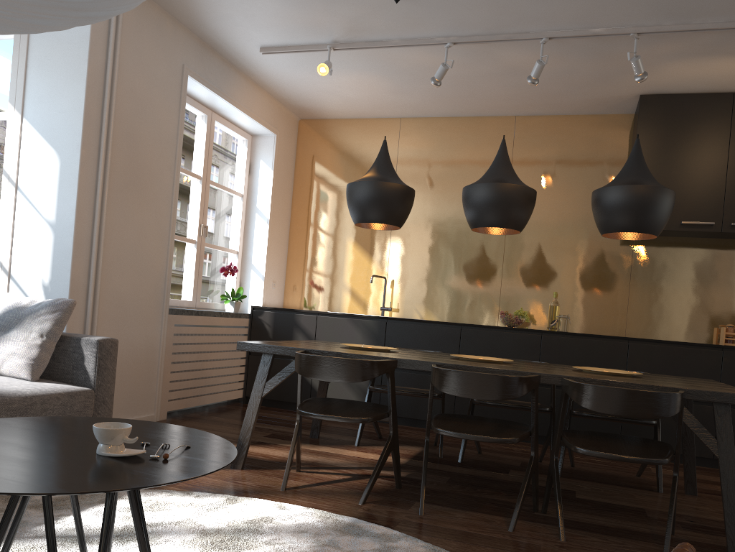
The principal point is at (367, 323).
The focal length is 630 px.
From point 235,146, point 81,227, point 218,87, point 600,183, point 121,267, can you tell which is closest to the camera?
point 81,227

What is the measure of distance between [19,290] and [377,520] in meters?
2.58

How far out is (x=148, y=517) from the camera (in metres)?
2.49

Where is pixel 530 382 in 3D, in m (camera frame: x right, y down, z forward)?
(0.72, 0.26, 2.79)

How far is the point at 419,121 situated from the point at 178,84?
238cm

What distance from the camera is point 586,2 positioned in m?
3.67

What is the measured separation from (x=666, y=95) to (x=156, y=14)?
378cm

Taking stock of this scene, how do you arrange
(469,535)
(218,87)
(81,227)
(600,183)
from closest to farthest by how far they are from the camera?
1. (469,535)
2. (81,227)
3. (218,87)
4. (600,183)

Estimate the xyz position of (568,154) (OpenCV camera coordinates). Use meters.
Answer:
(1.76, -1.48, 5.56)

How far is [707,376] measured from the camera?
4564 mm

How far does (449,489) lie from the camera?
3.36 meters

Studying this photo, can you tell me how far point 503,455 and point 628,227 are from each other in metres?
1.86

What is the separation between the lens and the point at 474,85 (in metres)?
5.07

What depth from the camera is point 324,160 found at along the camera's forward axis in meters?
6.27

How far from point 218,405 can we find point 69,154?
254 centimetres

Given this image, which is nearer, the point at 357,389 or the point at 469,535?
the point at 469,535

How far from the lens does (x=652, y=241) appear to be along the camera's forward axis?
534 cm

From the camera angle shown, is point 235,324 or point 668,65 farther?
point 235,324

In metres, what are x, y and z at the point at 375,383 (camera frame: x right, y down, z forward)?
(0.07, 0.50, 5.33)

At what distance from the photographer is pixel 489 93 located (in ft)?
17.1

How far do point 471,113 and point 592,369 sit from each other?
3108mm

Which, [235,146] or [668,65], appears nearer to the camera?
[668,65]

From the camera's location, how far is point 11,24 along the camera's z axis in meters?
1.49
